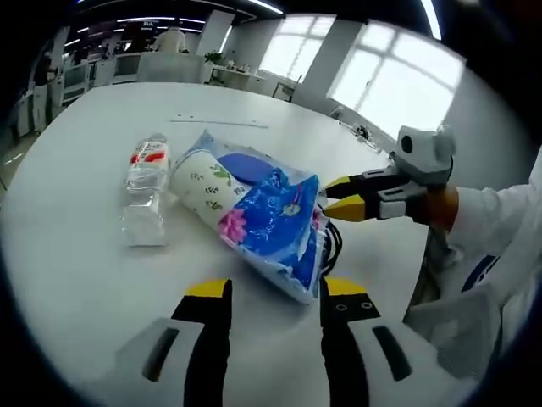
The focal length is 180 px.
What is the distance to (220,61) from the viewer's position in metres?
2.489

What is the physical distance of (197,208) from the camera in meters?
0.163

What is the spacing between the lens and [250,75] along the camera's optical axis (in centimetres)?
262.8

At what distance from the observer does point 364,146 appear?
107.4cm

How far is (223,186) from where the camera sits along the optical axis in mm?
164

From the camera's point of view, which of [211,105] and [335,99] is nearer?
[211,105]

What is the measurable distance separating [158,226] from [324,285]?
0.149m

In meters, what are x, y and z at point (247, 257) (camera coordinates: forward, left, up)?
(0.128, 0.021, -0.041)

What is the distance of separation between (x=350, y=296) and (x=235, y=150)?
0.957 feet

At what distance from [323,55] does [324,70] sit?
1.173ft

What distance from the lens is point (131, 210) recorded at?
4.76 inches

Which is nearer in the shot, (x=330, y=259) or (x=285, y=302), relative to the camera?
(x=285, y=302)

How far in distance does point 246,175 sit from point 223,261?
142mm

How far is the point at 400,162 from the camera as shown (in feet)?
0.650

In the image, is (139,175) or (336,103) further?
(336,103)

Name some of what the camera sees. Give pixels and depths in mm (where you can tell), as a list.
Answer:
- blue flowered packet [275,233]: 150 mm
- black cable [330,246]
- thin pale strip [220,123]: 415 mm
- white leaf-printed pack [199,182]: 158 mm
- clear water bottle [146,182]
- white table [76,280]

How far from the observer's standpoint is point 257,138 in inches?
16.57

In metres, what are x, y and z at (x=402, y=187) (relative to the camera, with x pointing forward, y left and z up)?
(0.175, -0.152, 0.017)
